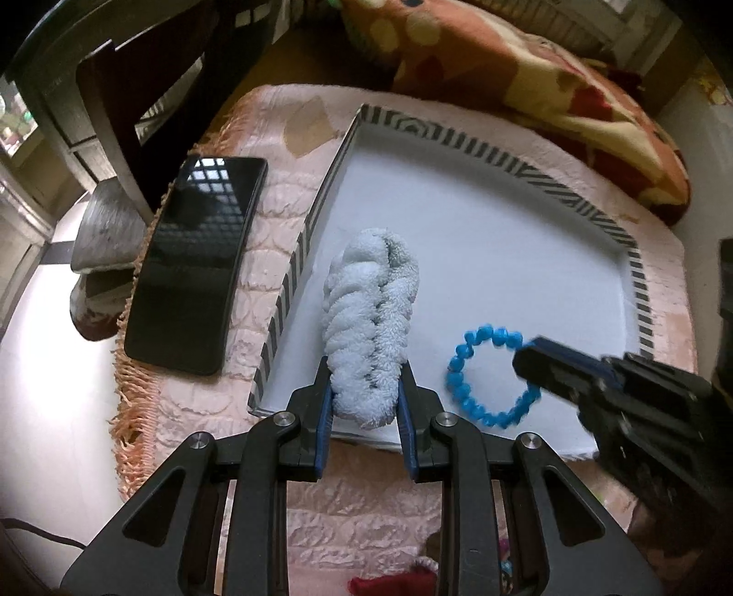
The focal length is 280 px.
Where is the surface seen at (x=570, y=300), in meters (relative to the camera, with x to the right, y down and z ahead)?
(0.179, 0.001, 0.196)

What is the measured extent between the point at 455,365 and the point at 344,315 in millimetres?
85

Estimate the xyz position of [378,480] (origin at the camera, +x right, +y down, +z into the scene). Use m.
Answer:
(0.009, 0.106, 0.142)

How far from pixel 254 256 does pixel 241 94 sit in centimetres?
21.6

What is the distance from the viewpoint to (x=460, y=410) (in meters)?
0.156

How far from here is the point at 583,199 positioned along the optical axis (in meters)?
0.193

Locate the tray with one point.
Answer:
(639, 280)

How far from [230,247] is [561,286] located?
25.7 centimetres

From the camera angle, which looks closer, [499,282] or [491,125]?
[499,282]

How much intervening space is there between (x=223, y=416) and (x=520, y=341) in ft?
0.562

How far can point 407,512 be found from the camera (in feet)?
0.449

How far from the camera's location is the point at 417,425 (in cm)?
7.8

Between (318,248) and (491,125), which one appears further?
(491,125)

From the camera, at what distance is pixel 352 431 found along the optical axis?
139 millimetres

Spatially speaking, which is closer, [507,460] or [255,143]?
[507,460]

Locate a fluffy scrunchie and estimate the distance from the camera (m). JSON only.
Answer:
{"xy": [371, 321], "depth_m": 0.110}

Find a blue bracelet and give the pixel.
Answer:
(486, 376)

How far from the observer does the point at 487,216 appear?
204 millimetres

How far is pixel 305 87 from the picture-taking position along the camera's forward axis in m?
0.200

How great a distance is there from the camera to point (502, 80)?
0.603 feet
